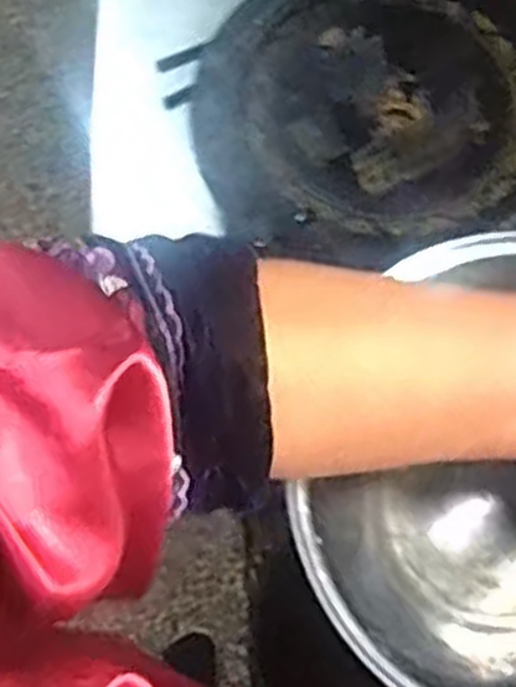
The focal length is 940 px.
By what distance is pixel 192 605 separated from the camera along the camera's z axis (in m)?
1.399

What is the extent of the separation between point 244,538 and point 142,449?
115.5 cm

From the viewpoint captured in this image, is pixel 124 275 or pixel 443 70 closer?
pixel 124 275

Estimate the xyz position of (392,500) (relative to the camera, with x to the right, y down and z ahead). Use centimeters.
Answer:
(8.4, 9.6, 58.2)

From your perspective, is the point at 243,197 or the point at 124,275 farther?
the point at 243,197

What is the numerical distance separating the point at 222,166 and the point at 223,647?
0.886 metres

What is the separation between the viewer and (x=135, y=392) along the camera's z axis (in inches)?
10.87

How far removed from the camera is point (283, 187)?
0.649 metres

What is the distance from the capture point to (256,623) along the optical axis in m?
1.333

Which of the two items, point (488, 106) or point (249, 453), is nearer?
point (249, 453)

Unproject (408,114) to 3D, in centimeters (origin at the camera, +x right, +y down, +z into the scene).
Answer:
(10.8, -16.5, 65.8)

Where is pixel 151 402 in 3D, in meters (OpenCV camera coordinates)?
(-0.030, 0.017, 0.281)

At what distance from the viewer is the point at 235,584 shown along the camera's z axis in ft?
4.580

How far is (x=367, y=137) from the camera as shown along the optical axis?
0.657 metres

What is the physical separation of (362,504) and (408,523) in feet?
0.103

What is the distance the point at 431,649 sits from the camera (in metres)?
0.564

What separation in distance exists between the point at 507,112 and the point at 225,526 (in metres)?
0.912

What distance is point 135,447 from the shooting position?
0.933 feet

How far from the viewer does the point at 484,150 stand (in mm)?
644

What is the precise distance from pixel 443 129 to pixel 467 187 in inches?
1.89

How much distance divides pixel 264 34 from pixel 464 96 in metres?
0.157
